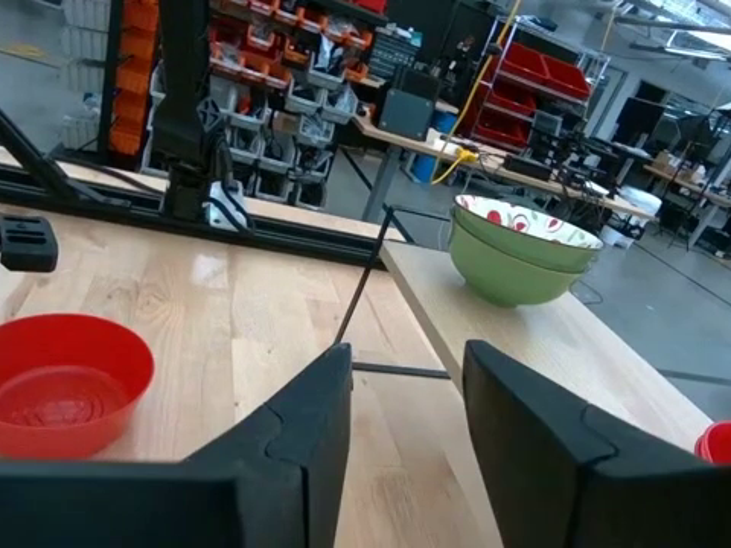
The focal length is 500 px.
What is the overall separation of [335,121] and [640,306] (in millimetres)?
2476

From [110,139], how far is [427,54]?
7.340ft

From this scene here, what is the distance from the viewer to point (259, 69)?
2.131 meters

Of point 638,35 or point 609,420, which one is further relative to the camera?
point 638,35

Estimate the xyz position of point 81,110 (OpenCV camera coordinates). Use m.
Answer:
(-1.511, -0.870, 2.559)

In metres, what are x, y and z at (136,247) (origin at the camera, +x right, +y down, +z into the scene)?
(-0.274, -0.032, 0.579)

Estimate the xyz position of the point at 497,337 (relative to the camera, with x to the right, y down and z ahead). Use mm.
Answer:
(94, 45, 352)

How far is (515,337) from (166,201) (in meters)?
0.483

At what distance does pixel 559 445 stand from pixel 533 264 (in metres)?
0.294

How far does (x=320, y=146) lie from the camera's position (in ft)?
7.446

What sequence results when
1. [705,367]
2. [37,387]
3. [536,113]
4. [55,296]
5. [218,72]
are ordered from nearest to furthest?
[37,387] < [55,296] < [218,72] < [705,367] < [536,113]

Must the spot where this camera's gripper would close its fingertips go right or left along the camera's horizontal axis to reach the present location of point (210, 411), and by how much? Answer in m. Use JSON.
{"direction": "left", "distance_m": 0.135}

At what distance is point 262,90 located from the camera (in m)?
2.160

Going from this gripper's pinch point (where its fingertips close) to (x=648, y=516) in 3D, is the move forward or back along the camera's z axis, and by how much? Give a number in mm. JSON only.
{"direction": "back", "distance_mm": 61}

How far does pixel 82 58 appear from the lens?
239.0 cm

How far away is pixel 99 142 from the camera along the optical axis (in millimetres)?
2507

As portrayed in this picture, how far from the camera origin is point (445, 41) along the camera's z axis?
354.5cm

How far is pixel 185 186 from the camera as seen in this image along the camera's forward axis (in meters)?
0.629

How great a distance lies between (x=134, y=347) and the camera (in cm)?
38.0

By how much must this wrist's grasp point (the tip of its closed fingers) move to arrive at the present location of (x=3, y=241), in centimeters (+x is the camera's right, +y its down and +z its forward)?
(-25.0, -4.1, 21.0)

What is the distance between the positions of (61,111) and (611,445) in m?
3.328

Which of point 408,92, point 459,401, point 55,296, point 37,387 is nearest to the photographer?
point 37,387

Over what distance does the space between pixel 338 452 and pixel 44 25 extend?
13.568ft

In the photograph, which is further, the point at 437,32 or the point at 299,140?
the point at 437,32

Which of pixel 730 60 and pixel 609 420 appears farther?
pixel 730 60

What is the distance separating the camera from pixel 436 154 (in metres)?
2.314

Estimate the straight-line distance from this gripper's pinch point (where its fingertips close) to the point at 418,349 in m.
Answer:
0.486
